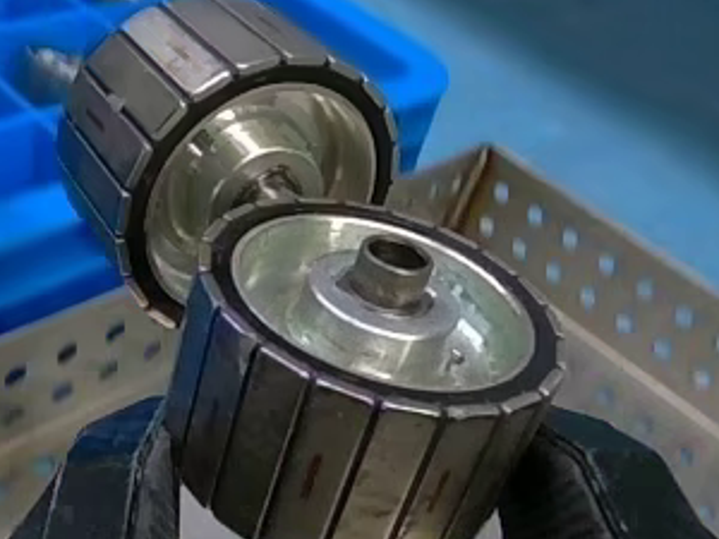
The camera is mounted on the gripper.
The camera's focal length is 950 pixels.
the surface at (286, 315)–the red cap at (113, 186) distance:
No red cap in view
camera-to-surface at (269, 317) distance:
8 cm
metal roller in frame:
Yes
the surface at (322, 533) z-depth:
8 cm
